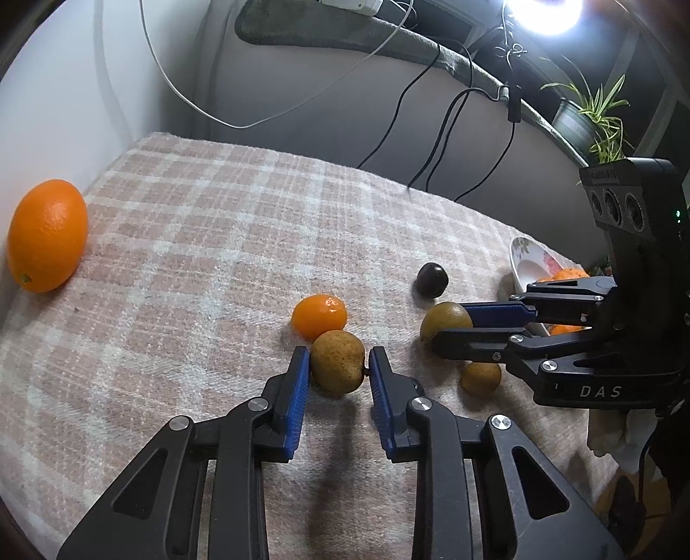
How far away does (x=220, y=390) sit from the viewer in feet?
0.352

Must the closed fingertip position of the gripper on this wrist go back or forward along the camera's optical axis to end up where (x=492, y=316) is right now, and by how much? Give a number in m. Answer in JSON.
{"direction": "forward", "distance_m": 0.020}

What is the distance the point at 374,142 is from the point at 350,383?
0.388m

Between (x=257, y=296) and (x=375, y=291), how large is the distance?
7.7cm

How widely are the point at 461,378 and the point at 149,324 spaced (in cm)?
18.7

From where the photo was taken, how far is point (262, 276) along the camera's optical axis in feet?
0.508

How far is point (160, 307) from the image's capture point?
120 mm

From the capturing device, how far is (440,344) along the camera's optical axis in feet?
0.456

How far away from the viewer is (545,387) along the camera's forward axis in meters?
0.079

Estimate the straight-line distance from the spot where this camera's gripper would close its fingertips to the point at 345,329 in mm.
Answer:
24

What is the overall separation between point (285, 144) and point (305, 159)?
0.165 metres

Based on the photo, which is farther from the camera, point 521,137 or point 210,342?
point 521,137

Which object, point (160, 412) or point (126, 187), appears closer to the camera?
point (160, 412)

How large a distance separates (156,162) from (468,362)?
31.5cm

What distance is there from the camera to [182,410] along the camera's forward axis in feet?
0.308

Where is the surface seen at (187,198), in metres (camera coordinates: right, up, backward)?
(-0.118, 0.068, -0.174)

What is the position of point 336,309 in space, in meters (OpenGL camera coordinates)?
(-0.002, -0.012, -0.137)

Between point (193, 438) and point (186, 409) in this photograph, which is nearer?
point (193, 438)

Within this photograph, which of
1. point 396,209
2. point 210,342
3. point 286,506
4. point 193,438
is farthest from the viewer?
point 396,209

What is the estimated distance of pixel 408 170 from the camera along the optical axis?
0.423 metres

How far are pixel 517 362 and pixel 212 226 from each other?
198 mm

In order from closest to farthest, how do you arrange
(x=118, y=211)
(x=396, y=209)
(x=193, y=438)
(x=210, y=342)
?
(x=193, y=438) < (x=210, y=342) < (x=118, y=211) < (x=396, y=209)

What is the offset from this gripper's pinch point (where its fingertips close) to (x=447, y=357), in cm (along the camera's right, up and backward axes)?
(6.1, -0.6, -0.7)

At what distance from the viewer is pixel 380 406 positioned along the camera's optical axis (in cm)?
8.5

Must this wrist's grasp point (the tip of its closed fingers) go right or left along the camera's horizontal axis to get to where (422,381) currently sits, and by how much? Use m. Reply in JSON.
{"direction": "right", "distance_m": 0.049}

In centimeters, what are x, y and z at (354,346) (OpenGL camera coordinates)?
(0.6, -2.7, -11.8)

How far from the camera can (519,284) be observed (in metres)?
0.191
